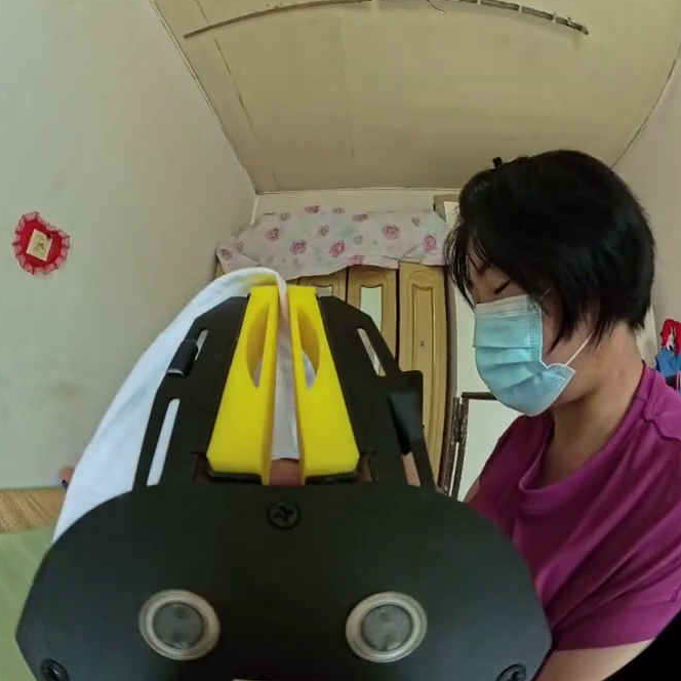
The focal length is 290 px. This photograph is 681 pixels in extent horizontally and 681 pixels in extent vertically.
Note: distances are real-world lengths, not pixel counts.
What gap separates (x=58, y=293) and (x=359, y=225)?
2.25 m

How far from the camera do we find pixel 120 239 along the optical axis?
1.25m

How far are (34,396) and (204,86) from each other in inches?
94.26

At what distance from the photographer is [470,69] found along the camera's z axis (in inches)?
52.22

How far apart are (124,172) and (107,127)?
291mm

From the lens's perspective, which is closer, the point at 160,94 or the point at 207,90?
the point at 160,94

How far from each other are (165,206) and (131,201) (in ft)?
1.06

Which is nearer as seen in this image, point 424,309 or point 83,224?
point 83,224

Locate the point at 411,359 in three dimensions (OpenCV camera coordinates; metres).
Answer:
(0.584, 0.161, 2.362)

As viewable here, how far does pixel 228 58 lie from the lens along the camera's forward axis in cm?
125.9

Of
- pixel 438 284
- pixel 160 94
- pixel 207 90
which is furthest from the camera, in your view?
pixel 438 284

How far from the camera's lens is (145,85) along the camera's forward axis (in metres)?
1.00

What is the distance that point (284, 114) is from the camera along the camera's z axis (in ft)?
5.95

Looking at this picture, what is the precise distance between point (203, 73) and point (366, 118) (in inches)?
52.60

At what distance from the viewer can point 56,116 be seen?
23.08 inches

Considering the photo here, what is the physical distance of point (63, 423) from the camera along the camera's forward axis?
1.01 metres

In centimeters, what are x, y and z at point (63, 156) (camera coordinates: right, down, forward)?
(-124.6, -81.6, 71.5)

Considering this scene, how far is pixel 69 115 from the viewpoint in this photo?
0.65 metres

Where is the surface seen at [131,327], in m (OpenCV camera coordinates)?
(-1.290, -0.044, 1.489)

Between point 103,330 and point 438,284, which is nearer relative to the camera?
point 103,330

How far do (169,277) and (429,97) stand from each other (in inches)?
93.82

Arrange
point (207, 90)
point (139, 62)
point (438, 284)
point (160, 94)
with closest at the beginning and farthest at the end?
point (139, 62), point (160, 94), point (207, 90), point (438, 284)

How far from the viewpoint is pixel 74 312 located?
1.03 meters
